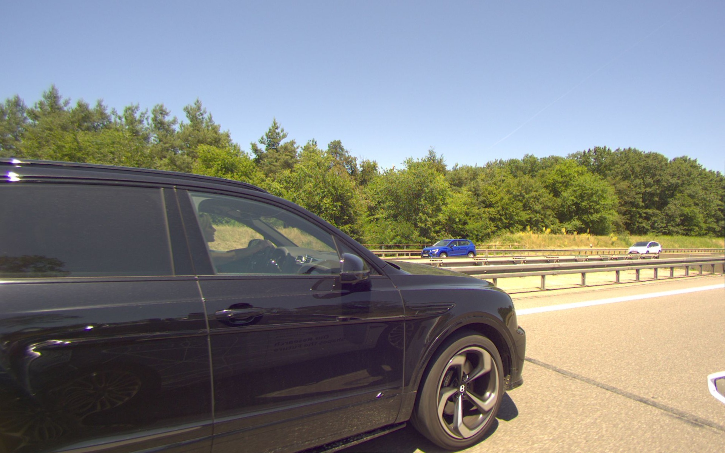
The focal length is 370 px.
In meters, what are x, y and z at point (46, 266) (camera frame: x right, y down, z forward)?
(-1.94, 0.22, 2.26)

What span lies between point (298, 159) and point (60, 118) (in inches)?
948

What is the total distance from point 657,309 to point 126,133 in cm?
3999

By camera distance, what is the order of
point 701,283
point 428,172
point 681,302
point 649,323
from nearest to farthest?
point 649,323 < point 681,302 < point 701,283 < point 428,172

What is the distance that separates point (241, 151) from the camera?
4223 cm

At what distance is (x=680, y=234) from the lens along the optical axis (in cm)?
7139

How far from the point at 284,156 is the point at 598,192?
58.0 m

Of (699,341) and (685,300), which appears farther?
(685,300)

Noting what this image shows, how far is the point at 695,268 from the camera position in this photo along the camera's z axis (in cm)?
1585

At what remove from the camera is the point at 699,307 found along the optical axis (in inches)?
303

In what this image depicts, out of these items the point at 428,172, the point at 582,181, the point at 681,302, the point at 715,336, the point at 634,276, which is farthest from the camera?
the point at 582,181

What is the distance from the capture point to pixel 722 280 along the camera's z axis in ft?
41.3

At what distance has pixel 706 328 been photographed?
19.7ft

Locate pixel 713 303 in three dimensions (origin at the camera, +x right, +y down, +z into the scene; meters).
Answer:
(7.78, 1.60, 8.30)

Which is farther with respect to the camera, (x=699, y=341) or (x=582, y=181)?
(x=582, y=181)

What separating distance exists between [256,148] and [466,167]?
37279mm

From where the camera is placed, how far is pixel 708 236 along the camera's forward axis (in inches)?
3109

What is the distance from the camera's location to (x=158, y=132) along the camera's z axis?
137 ft

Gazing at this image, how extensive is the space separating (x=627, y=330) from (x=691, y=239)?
86006 mm

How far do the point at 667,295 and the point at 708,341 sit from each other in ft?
15.2

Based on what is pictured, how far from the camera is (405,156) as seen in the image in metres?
58.9

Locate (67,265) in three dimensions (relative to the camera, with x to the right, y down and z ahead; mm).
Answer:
(-2002, 232, 2497)
